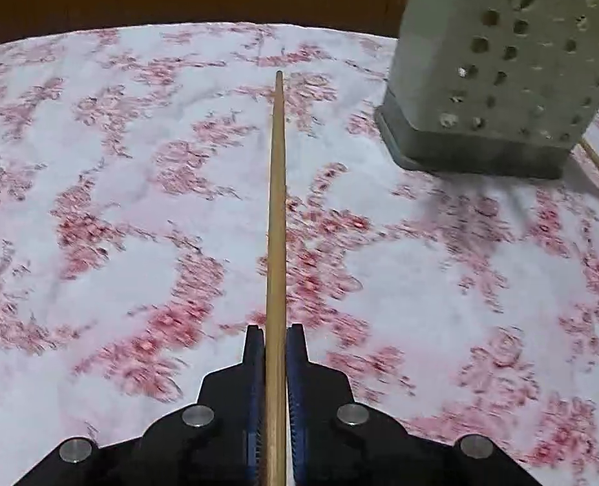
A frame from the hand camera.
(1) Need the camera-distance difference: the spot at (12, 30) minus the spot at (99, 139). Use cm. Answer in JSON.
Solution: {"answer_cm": 86.7}
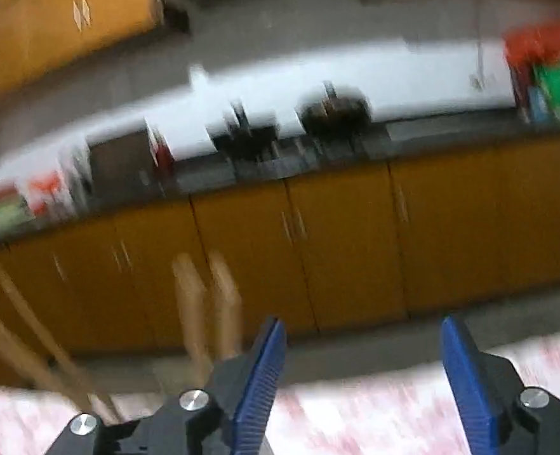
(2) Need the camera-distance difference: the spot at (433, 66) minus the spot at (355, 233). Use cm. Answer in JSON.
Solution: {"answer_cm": 29.5}
